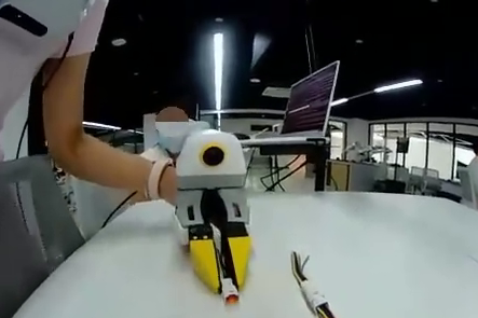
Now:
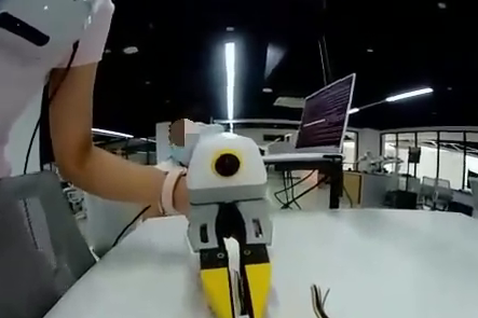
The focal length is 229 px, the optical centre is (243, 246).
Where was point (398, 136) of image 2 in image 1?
[387, 126]
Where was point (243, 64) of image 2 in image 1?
[231, 54]
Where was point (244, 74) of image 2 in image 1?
[232, 65]
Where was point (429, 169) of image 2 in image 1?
[418, 159]
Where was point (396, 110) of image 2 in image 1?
[385, 101]
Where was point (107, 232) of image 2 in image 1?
[95, 218]
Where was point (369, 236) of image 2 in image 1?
[352, 214]
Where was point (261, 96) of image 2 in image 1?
[249, 86]
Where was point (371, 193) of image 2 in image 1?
[359, 182]
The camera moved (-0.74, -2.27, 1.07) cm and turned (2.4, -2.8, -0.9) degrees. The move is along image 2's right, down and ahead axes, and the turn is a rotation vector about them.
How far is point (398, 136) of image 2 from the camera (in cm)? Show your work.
In image 1: (387, 126)
Lens distortion: too large to triangulate
Depth ~ 487.6 cm
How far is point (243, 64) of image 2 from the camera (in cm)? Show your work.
In image 1: (231, 54)
Lens distortion: too large to triangulate
Depth ~ 305.3 cm
